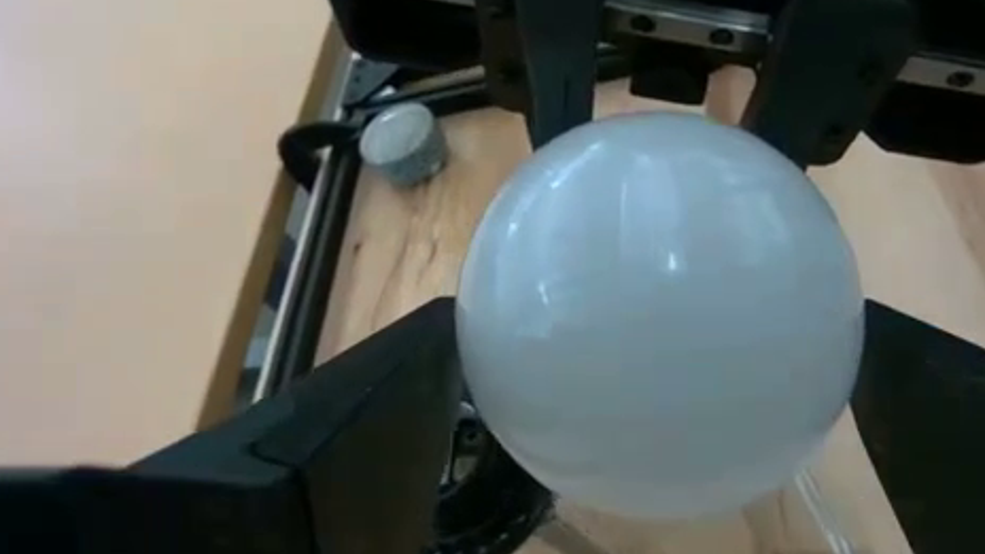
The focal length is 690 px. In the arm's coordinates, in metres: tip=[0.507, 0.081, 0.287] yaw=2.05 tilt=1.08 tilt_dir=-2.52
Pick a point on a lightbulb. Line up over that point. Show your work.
Lightbulb: pixel (648, 245)
Spot straight below the gripper: (655, 327)
Error right in the image ≈ 0.003 m
Error up in the image ≈ -0.003 m
Image right, in the arm's axes = (cos(yaw), sin(yaw)) = (cos(2.05), sin(2.05)) = (-0.461, 0.887)
Image up, in the arm's axes = (-sin(yaw), cos(yaw)) = (-0.887, -0.461)
Move = error right × image right + error up × image up = 0.003 × (-0.461, 0.887) + (-0.003) × (-0.887, -0.461) = (0.001, 0.004) m
Target = tip + move = (0.507, 0.081) + (0.001, 0.004) = (0.508, 0.085) m
Length of the move = √(0.001² + 0.004²) = 0.004 m
Lined up before moving (within 0.02 m)? 0.004 < 0.02, so yes
